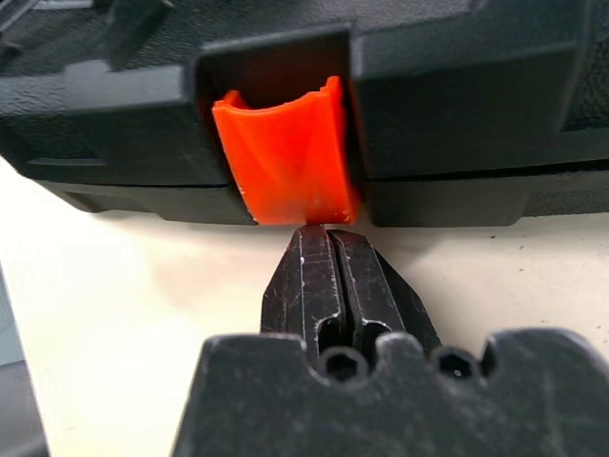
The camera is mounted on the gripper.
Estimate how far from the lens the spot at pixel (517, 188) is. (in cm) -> 7.9 centimeters
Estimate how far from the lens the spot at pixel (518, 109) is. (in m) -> 0.061 meters
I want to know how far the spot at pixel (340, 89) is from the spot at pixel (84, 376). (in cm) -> 11.8 centimeters
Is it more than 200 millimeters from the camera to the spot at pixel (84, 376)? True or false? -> false
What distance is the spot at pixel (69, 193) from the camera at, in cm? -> 13.8 centimeters
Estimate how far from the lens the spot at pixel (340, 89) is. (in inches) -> 2.7 inches
